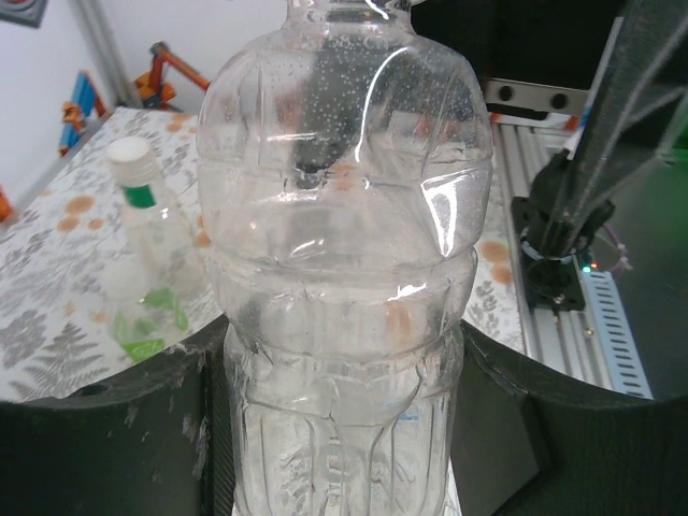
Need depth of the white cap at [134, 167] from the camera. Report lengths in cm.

37.6 cm.

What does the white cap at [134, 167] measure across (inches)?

1.6 in.

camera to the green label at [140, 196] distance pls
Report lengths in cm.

40.0 cm.

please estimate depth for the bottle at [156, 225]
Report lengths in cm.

42.5 cm.

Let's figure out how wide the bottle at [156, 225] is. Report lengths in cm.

5.8 cm.

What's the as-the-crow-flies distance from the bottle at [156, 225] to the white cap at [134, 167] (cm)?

6.8 cm.

